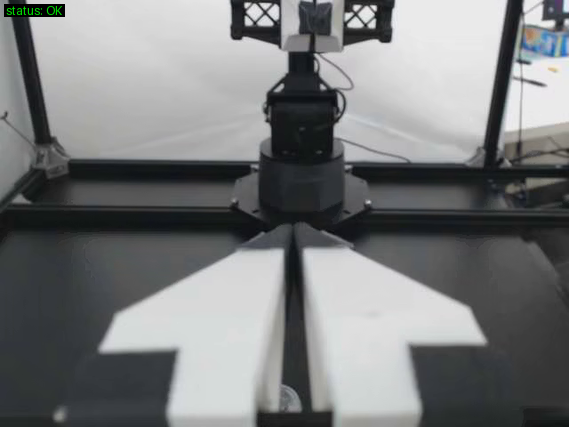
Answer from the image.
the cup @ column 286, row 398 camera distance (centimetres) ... 46
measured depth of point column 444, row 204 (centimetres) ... 82
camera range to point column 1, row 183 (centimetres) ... 79
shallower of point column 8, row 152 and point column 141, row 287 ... point column 141, row 287
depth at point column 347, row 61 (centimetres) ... 89
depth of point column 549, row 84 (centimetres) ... 135
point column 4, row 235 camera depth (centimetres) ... 74
